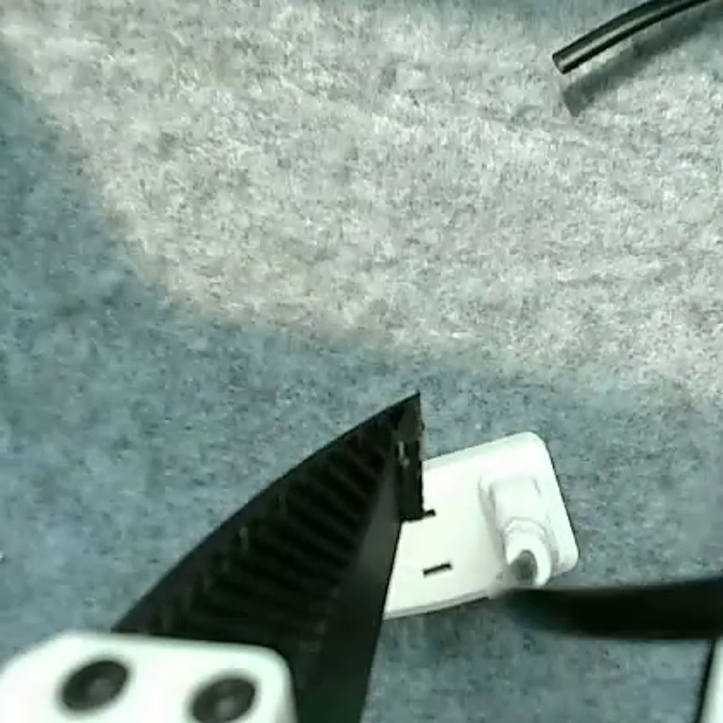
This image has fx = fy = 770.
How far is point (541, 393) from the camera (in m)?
0.18
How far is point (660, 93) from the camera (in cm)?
17.3
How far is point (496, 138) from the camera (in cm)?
17.3
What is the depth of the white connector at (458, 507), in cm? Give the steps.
Real size ≈ 3.4 cm
Edge pixels: (443, 455), (485, 597)
Size in pixels = √((485 - 443)² + (597 - 455)²) = 148 px
Distance = focal length × real size / size in pixels = 770 × 3.4 / 148 = 17.7 cm
